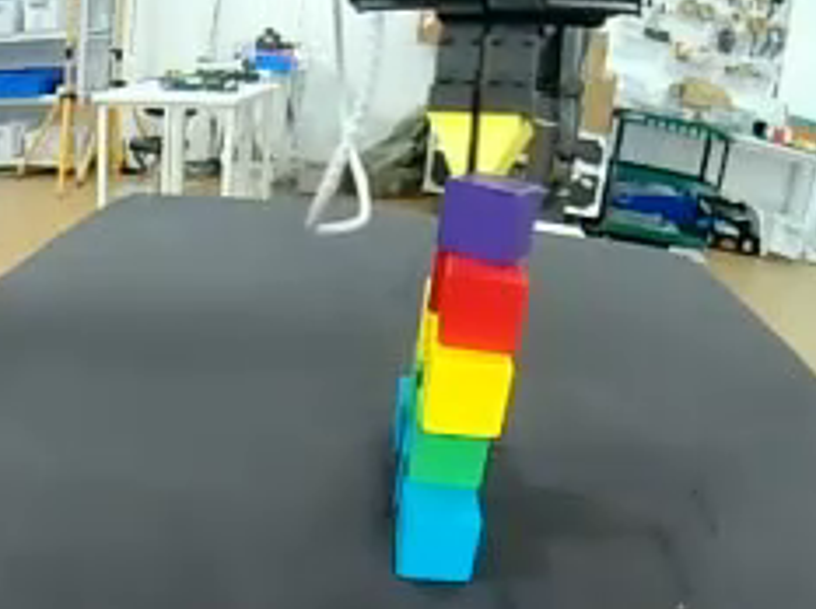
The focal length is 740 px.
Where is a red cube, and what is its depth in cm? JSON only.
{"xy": [478, 295], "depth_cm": 26.9}
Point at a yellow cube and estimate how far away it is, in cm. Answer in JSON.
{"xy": [467, 383], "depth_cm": 27.7}
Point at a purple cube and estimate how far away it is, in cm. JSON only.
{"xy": [492, 215], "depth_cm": 27.1}
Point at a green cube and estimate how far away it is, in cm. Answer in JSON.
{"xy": [446, 460], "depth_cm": 28.8}
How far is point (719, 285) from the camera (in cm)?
74.0
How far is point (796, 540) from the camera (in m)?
0.347
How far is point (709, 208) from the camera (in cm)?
416.9
